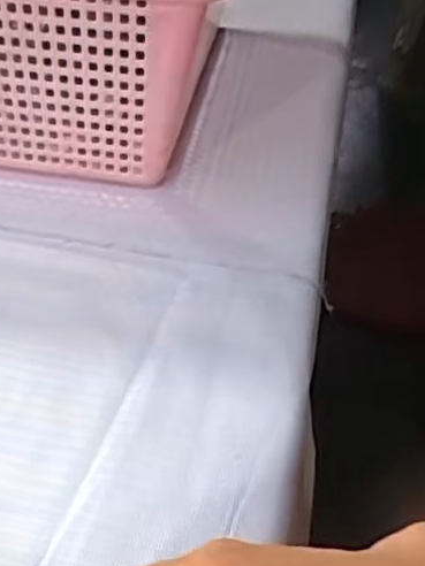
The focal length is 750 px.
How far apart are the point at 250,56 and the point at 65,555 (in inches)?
20.43

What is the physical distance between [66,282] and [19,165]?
122 mm

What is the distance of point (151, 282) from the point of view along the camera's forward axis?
0.416 metres

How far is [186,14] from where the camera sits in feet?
1.365

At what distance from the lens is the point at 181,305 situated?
402 millimetres

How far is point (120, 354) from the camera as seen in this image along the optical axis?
0.362m

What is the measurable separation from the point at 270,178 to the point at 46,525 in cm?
31.7

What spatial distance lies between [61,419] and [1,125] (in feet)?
0.734

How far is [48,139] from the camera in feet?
1.561

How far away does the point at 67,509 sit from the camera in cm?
28.1

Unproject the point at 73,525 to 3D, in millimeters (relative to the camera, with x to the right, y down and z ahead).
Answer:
(-53, 92, 275)

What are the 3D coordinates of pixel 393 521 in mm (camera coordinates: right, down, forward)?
(639, 845, 2669)

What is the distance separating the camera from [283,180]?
0.533 metres

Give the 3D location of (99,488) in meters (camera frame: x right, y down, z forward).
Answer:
(-0.045, 0.082, 0.292)

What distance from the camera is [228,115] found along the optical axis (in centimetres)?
58.9

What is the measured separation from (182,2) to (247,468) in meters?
0.234

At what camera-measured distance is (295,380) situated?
1.196 feet

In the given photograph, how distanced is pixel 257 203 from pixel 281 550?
0.309 meters

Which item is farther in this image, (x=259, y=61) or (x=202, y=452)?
(x=259, y=61)
